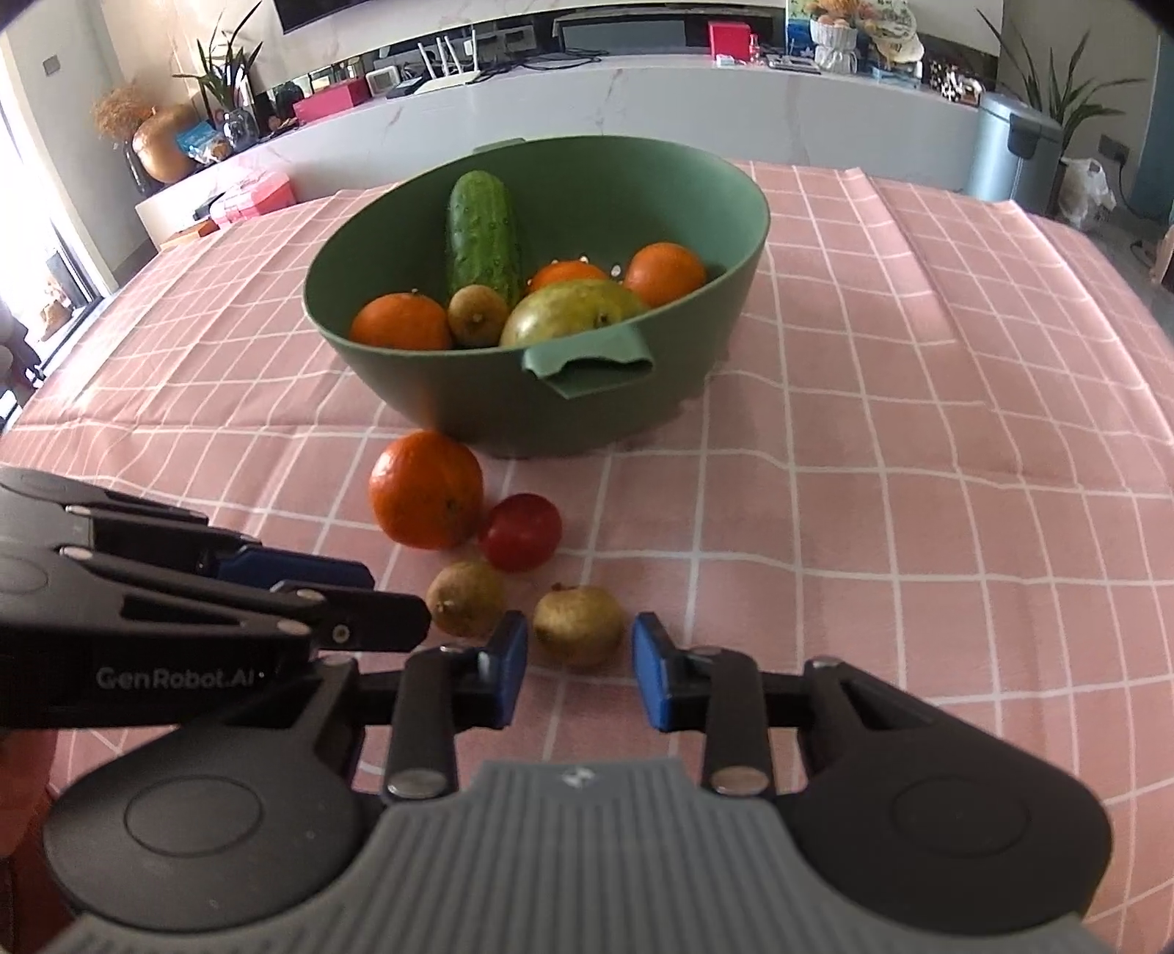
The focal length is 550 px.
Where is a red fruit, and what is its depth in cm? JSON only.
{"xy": [522, 530], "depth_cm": 18.2}
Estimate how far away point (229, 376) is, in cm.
30.6
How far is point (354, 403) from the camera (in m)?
0.262
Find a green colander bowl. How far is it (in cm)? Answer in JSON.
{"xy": [412, 368], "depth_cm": 15.5}
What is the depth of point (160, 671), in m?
0.070
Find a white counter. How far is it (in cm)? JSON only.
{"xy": [661, 103], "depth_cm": 123.3}
